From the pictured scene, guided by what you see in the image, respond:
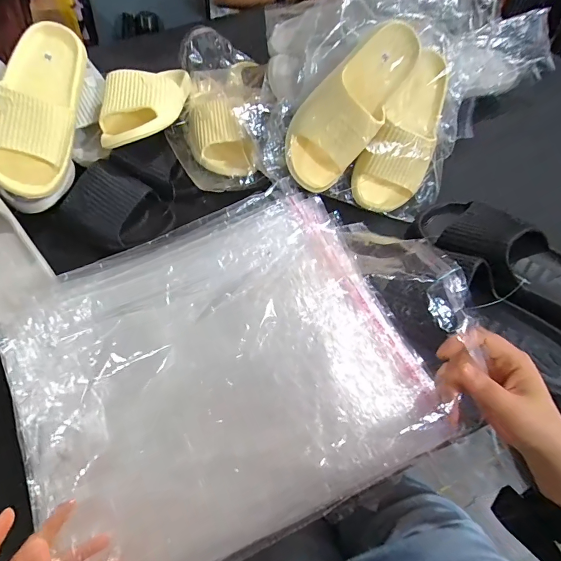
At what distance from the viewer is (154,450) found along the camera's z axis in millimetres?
351

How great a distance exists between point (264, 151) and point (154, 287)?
9.72 inches

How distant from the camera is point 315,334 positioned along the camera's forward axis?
41.3cm

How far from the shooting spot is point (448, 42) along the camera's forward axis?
56.1 cm

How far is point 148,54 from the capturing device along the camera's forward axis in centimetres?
124.4

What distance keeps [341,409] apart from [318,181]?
0.315 m

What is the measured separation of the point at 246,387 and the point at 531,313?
0.348m

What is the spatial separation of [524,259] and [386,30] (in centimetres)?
36.0

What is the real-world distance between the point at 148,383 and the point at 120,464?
0.255ft

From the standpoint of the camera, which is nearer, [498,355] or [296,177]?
[498,355]

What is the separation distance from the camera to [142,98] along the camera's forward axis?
1.728ft

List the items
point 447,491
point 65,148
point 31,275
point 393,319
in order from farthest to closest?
point 447,491, point 65,148, point 31,275, point 393,319

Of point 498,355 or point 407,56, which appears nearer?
point 498,355

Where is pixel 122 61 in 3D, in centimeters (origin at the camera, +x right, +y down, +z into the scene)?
(-55.4, -76.9, 129.5)

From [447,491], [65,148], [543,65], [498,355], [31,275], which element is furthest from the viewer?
[447,491]

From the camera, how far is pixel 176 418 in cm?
37.0

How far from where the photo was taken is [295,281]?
445mm

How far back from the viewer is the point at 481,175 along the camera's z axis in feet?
3.816

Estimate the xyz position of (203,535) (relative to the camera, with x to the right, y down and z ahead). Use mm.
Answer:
(-66, 218, 317)

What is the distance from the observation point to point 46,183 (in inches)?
20.40

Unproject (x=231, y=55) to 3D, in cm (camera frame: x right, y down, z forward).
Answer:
(-9.0, -41.5, 68.0)

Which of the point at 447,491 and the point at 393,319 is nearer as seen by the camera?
the point at 393,319

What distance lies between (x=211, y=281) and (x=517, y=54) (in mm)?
670
